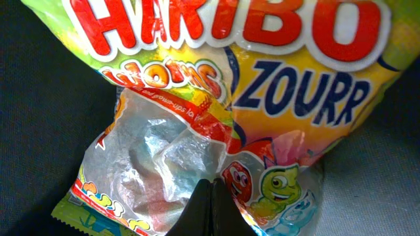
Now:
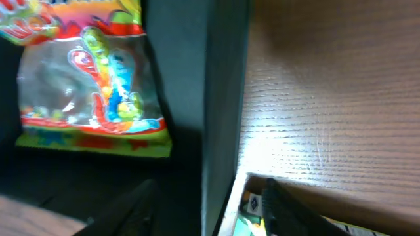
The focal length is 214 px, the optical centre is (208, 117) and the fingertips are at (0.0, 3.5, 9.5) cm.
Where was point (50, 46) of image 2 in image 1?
[175, 123]
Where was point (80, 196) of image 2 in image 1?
out of view
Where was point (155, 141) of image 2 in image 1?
out of view
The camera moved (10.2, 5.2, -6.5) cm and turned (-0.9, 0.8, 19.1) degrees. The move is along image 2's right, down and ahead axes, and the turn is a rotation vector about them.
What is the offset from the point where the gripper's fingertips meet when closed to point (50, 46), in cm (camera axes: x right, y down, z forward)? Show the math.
Match in image 1: (175, 123)
Lens distortion: small
Without the rotation = (175, 123) rotated by (0.9, -0.8, -19.1) degrees = (175, 131)
Shift in x = 175 − 50 = 125 px
Pixels from centre = 175 − 208 = -33 px
Depth = (focal length × move right − pixels from centre × move ahead) ÷ shift = (214 × 10.2 − (-33) × (-6.5)) ÷ 125 = (2182.8 − 214.5) ÷ 125 = 1968.3 ÷ 125 = 15.7 cm
Right of the camera = (x − centre x) × depth ÷ focal length = (50 − 208) × 15.7 ÷ 214 = -11.6 cm
Down from the camera = (y − centre y) × depth ÷ focal length = (46 − 117) × 15.7 ÷ 214 = -5.2 cm
From the fingertips = (right, down, depth) − fingertips = (-11.6, -5.2, 15.7) − (0.0, 3.5, 9.5) = (-11.6, -8.7, 6.2) cm
Is that point where the fingertips would close? no
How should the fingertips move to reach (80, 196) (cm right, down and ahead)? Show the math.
Match in image 1: out of view, so can't triangulate
Depth ≈ 14.8 cm
Right of the camera ≈ -9.0 cm
Down from the camera ≈ 5.6 cm
From the fingertips = (right, down, depth) − fingertips = (-9.0, 5.6, 14.8) − (0.0, 3.5, 9.5) = (-9.0, 2.1, 5.3) cm
Is that point where the fingertips would close? no
